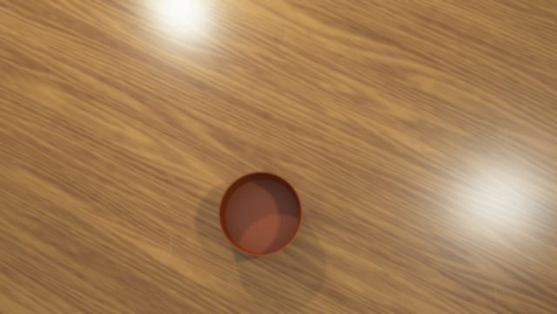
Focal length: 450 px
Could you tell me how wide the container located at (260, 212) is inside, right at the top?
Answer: around 0.088 metres
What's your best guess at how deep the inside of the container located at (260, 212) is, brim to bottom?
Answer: around 0.034 metres
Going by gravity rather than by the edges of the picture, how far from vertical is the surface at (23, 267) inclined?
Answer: around 90 degrees
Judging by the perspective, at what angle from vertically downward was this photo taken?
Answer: around 13 degrees
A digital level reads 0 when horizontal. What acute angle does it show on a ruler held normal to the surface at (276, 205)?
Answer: around 90 degrees
